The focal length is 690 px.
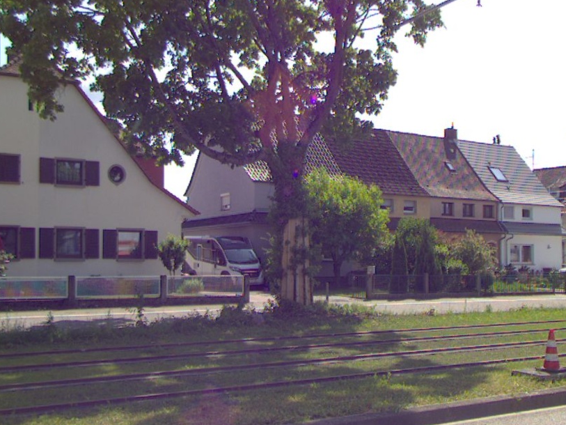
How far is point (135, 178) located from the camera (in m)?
29.9

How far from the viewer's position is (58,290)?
22132mm

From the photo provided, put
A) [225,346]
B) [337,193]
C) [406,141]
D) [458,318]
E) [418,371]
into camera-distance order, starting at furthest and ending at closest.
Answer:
[406,141], [337,193], [458,318], [225,346], [418,371]

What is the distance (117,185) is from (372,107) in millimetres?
13785

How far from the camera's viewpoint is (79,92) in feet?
94.7

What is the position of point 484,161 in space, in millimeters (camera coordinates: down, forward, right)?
(-3547, 51056, 14887)

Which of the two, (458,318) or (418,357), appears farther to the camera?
(458,318)

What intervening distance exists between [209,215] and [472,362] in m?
32.1

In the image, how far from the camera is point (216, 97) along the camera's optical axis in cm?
1892

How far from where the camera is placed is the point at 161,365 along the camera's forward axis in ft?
31.7

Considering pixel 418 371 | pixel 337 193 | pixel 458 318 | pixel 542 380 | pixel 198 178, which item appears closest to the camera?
pixel 542 380

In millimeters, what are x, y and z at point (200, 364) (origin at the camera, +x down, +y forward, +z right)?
(2059, 9525, -1157)

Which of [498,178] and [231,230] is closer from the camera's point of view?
[231,230]

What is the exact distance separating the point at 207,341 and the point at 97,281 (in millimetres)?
15718

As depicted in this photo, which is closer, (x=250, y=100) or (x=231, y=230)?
(x=250, y=100)

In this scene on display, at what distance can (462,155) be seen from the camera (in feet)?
165

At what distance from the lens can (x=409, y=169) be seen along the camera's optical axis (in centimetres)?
4567

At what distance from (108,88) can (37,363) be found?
9.41 meters

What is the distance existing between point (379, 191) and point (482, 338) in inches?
1186

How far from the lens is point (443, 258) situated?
107 feet

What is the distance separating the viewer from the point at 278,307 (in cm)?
1724

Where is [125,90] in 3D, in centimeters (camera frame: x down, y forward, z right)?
(-301, 1778, -405)

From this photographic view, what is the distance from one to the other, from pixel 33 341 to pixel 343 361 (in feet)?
18.5
